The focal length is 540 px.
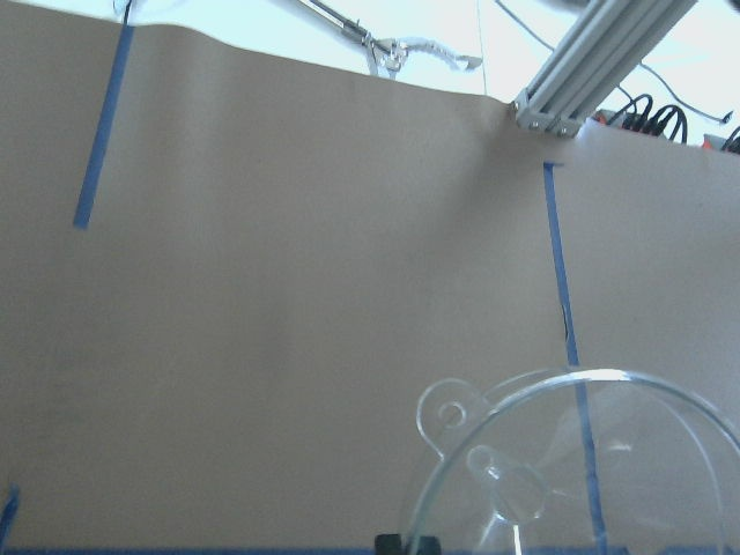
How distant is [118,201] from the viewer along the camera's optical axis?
0.412 metres

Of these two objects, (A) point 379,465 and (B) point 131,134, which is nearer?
(A) point 379,465

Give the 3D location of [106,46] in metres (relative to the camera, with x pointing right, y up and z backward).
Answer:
(-0.231, 0.205, -0.470)

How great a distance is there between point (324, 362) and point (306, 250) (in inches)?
3.78

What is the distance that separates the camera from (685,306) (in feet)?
1.778

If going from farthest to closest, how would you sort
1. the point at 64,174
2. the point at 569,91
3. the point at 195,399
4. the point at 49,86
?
1. the point at 569,91
2. the point at 49,86
3. the point at 64,174
4. the point at 195,399

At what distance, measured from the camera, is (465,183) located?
0.527 m

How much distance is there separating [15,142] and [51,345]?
6.63 inches

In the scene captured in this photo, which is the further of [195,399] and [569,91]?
[569,91]

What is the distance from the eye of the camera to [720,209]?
2.069ft

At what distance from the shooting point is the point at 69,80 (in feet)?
1.461

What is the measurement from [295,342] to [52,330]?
0.163 metres

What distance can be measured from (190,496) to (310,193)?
25.6cm

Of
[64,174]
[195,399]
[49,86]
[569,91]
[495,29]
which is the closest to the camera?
[195,399]

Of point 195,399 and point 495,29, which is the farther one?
point 495,29

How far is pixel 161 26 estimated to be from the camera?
0.496m

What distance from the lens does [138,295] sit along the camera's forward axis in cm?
38.4

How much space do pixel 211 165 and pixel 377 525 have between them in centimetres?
30.8

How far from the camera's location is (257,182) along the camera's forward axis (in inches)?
17.98

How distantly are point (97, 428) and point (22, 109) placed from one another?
26.3 centimetres

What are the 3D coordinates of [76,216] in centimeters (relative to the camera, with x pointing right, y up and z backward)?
(-21.7, 4.7, -39.7)

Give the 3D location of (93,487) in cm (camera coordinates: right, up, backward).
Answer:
(-16.8, -12.5, -32.4)

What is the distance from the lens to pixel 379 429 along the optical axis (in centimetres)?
39.3
